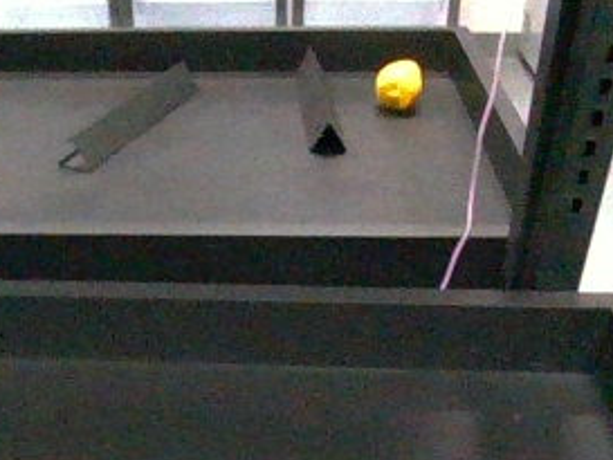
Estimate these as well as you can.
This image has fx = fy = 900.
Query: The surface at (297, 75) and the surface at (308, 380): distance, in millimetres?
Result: ~821 millimetres
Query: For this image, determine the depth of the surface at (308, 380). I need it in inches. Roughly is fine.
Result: ~31 inches
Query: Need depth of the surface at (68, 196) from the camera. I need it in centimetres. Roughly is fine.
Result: ~110 centimetres
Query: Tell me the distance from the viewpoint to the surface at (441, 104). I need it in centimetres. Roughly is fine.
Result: ~140 centimetres
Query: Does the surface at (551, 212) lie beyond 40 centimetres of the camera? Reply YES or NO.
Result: YES
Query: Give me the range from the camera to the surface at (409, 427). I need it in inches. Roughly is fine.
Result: ~29 inches
